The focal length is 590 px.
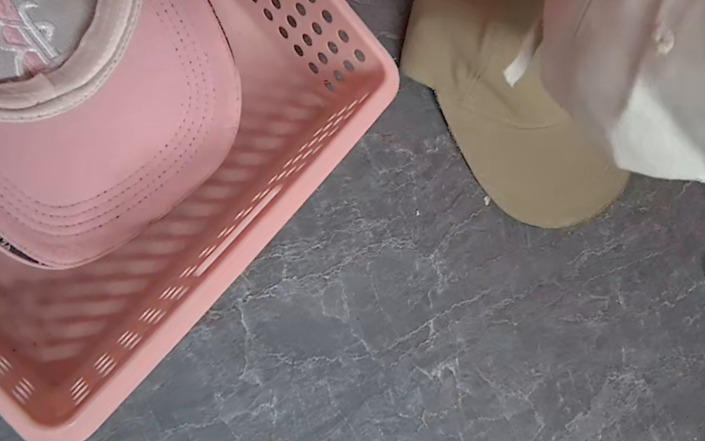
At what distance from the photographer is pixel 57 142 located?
0.316m

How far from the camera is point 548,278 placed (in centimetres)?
48.2

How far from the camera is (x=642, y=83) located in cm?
21.3

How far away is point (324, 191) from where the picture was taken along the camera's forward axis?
1.329 ft

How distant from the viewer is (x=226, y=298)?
1.204 feet

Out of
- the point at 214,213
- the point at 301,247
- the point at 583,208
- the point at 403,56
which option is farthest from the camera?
the point at 583,208

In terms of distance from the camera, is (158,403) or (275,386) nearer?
(158,403)

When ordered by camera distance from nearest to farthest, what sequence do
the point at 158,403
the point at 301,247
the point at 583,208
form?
the point at 158,403 → the point at 301,247 → the point at 583,208

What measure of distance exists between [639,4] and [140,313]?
0.282m

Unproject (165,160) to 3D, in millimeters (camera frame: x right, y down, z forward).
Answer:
(-111, -34, 348)

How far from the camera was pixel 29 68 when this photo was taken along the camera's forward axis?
1.064ft

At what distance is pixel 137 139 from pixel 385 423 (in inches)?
9.18

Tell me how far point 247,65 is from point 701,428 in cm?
48.4

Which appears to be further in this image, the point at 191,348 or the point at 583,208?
the point at 583,208

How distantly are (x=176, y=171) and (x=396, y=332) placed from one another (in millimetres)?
180

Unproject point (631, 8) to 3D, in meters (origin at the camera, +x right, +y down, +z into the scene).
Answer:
(0.102, -0.073, 0.210)

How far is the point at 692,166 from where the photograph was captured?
8.68 inches

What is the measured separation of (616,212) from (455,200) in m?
0.174

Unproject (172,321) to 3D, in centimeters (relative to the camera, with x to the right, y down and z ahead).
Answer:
(-8.2, 4.2, 27.4)

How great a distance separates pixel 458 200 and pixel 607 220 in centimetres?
16.0

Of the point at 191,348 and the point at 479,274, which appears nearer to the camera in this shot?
the point at 191,348

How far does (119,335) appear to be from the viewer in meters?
0.326

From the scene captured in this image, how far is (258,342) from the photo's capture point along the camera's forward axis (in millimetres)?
372
